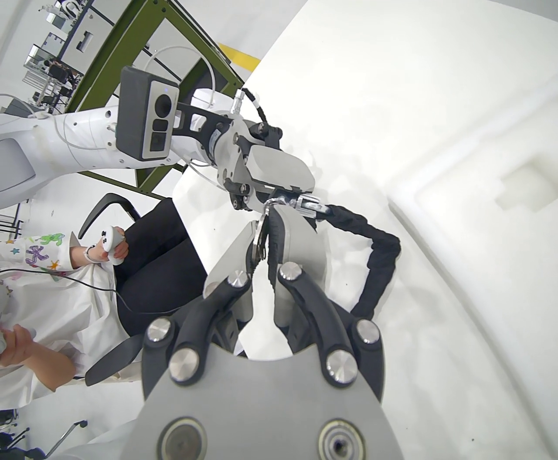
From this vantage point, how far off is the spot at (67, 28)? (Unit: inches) Around 130.2 inches
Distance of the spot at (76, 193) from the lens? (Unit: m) Around 2.842 metres
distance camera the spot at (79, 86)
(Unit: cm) Around 79.9 centimetres
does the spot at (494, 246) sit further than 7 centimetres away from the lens Yep
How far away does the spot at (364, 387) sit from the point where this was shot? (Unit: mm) Around 52 millimetres
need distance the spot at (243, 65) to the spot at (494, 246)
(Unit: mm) Around 1942 millimetres
